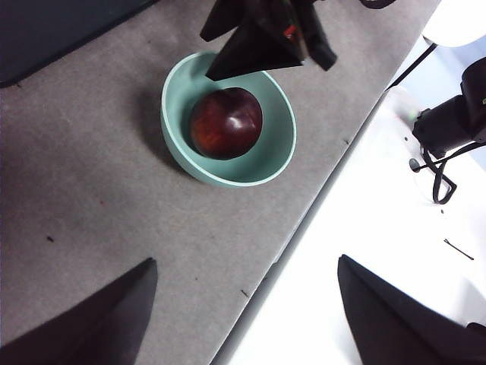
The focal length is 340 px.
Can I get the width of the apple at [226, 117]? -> 6cm
